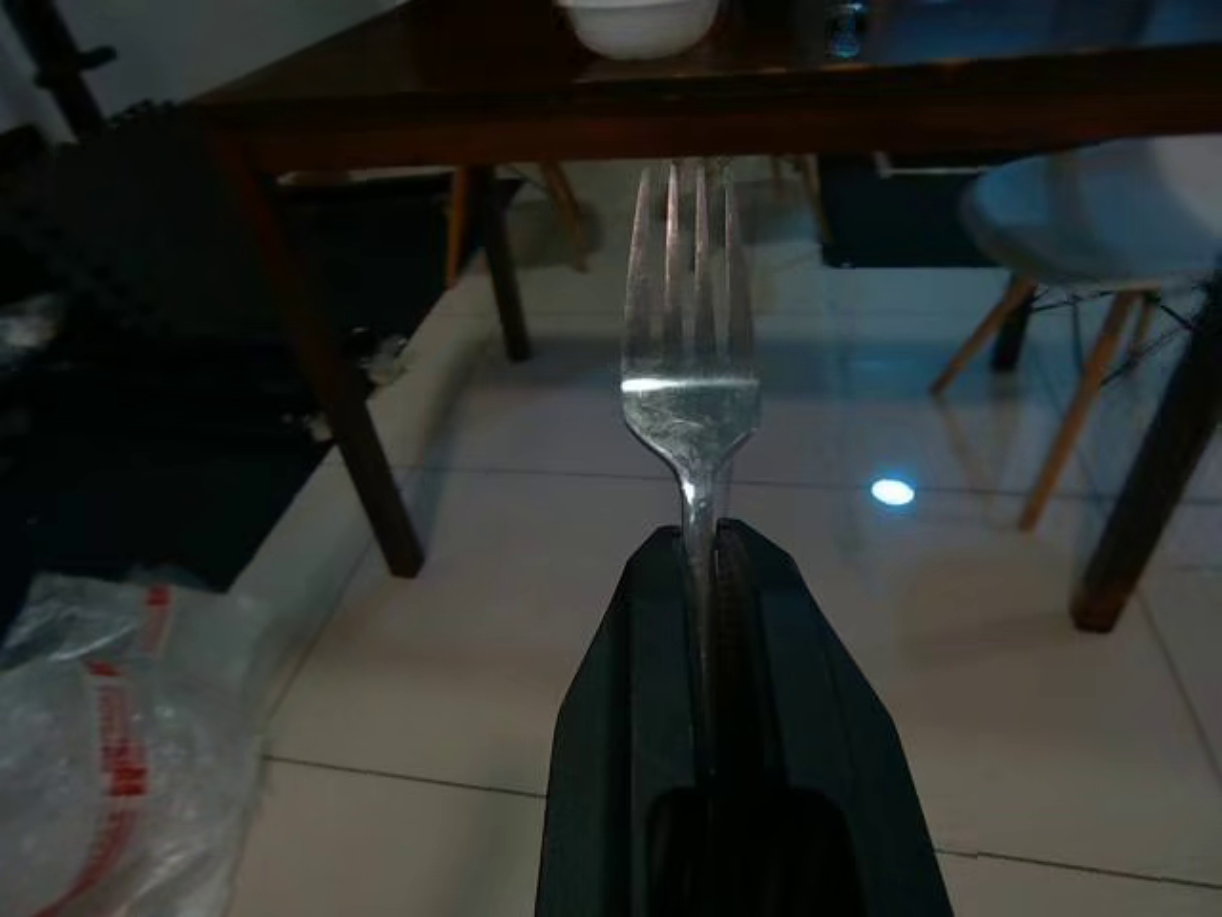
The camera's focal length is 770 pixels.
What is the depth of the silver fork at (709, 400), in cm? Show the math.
True span ≈ 2.1 cm
Endpoints: (623, 400), (758, 400)
Apparent span = 758 − 623 = 135 px
Depth = focal length × true span / apparent span = 770 × 2.1 / 135 = 12.0 cm
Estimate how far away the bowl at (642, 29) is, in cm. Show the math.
True span ≈ 11.5 cm
Endpoints: (575, 29), (707, 29)
Apparent span = 707 − 575 = 132 px
Depth = focal length × true span / apparent span = 770 × 11.5 / 132 = 67.1 cm
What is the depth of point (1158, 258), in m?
0.89
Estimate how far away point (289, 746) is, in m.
0.94
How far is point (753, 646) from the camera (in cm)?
7.6
